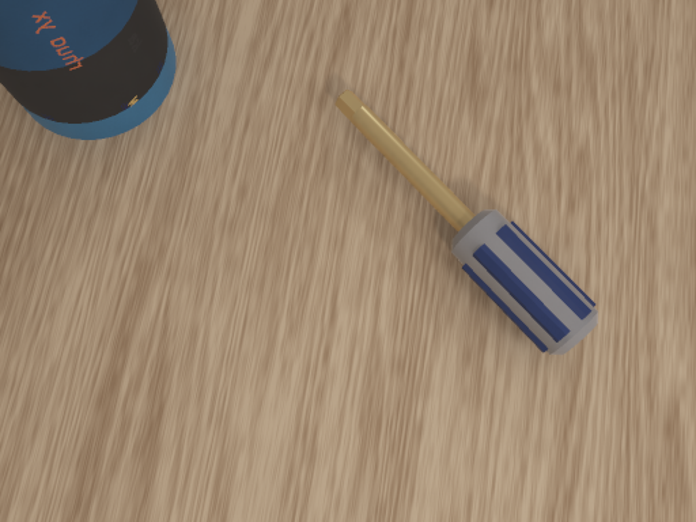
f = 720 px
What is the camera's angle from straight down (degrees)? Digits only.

16

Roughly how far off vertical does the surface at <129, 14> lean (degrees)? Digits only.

0

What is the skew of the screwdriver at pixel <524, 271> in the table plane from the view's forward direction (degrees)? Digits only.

42

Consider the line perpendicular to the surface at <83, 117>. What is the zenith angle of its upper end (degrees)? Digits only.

89

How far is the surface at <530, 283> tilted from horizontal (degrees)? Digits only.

7

